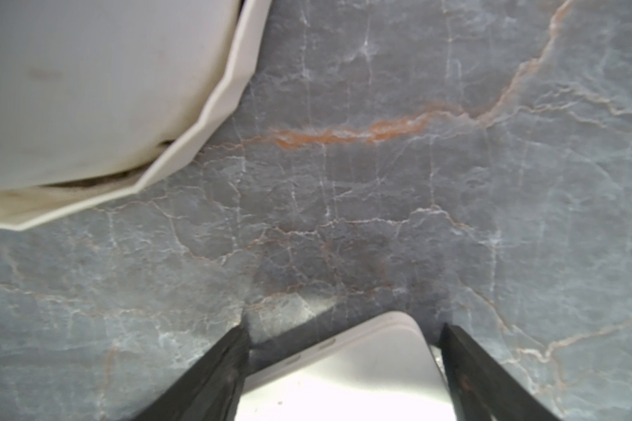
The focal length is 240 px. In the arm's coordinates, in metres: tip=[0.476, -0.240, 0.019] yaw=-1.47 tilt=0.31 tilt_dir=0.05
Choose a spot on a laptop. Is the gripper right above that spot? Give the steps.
Laptop: at (339, 387)
Spot straight below the gripper: (340, 341)
Error right in the image ≈ -0.001 m
Error up in the image ≈ -0.008 m
Image right, in the arm's axes = (cos(yaw), sin(yaw)) = (cos(-1.47), sin(-1.47)) = (0.101, -0.995)
Image up, in the arm's axes = (-sin(yaw), cos(yaw)) = (0.995, 0.101)
Move = error right · image right + error up · image up = -0.001 · (0.101, -0.995) + (-0.008) · (0.995, 0.101) = (-0.008, 0.000) m
New position = tip + move = (0.476, -0.240) + (-0.008, 0.000) = (0.468, -0.240) m
Length of the move = √((-0.008)² + 0.000²) = 0.008 m
Lined up (within 0.02 m)? 0.008 < 0.02, so yes
